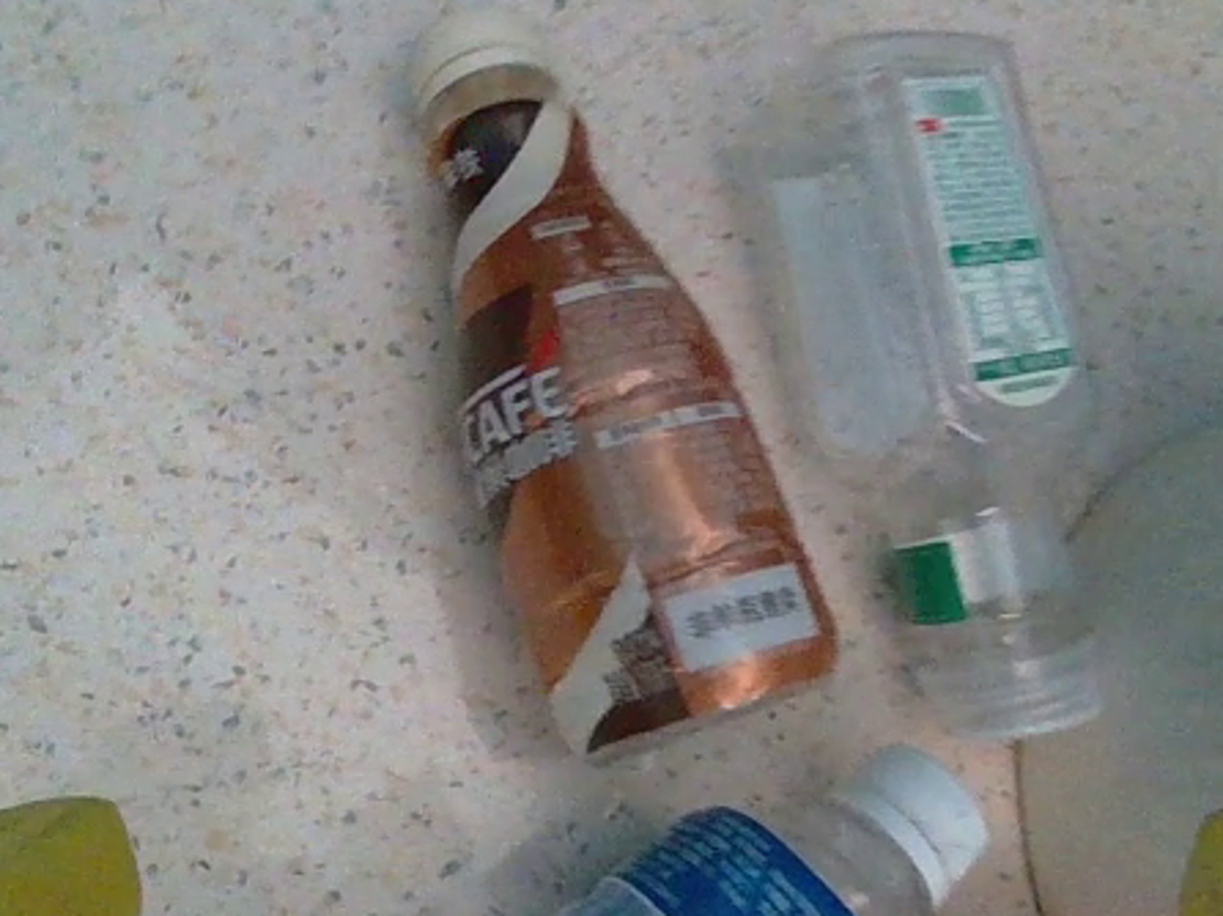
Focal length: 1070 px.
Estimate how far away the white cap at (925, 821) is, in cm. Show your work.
Real size ~ 2.8 cm
Endpoints: (867, 762), (969, 865)
Apparent size = sqrt((969 - 867)**2 + (865 - 762)**2) = 145 px
Depth = focal length * real size / apparent size = 1070 * 2.8 / 145 = 20.7 cm
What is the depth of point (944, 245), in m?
0.23
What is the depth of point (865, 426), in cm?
25.1
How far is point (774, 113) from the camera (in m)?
0.28
